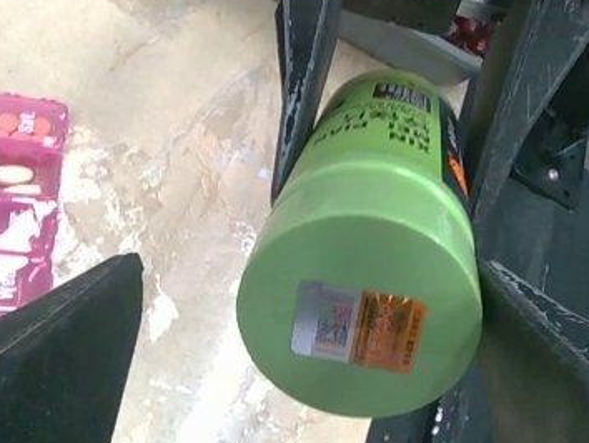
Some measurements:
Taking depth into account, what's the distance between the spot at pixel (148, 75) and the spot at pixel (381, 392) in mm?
Looks like 319 mm.

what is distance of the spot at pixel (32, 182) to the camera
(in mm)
350 mm.

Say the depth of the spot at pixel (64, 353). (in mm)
About 110 mm.

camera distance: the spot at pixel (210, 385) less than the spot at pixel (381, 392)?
no

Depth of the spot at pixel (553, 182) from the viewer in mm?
It's roughly 513 mm from the lens.

